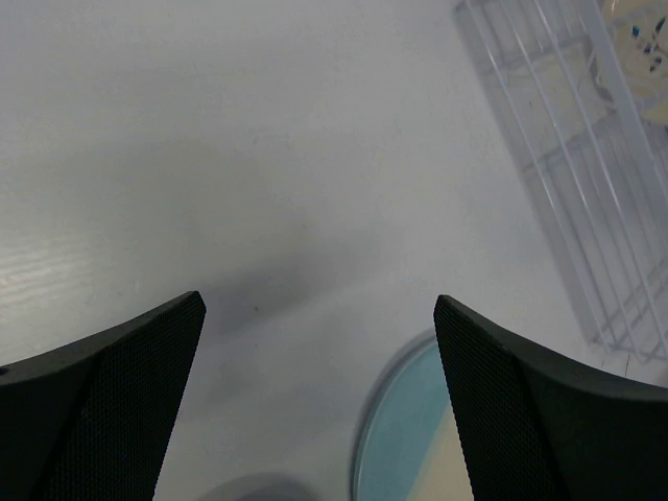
Need the left-right offset of the blue plate at column 418, row 444 wrt the fingertips.
a: 70 millimetres to the left b: 70 millimetres to the right
b
